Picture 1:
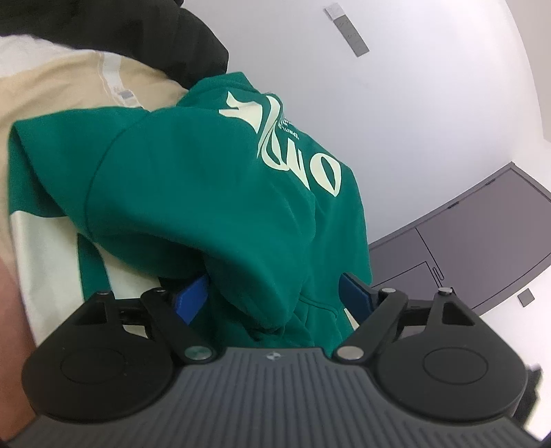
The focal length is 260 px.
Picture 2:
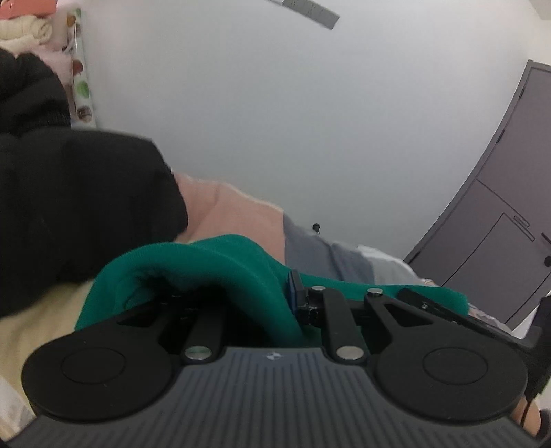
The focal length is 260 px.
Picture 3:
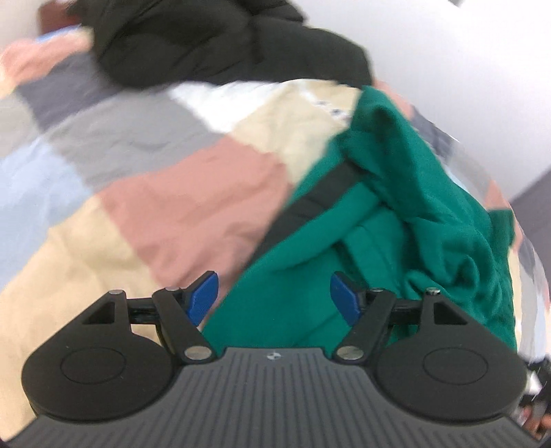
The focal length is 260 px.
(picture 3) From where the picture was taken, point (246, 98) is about 0.4 m away.
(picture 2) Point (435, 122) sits 1.1 m from the camera.
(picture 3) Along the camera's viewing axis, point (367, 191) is 0.3 m out.
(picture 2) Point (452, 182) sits 1.3 m from the camera.
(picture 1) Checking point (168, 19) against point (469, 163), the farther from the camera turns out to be point (469, 163).
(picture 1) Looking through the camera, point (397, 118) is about 1.3 m away.
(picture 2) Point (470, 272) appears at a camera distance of 1.2 m.
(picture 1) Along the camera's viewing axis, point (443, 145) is 1.4 m out.
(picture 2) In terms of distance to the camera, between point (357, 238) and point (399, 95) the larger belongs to point (357, 238).
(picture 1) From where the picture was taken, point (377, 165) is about 1.5 m away.
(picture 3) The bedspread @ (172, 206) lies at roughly 0.2 m from the camera.
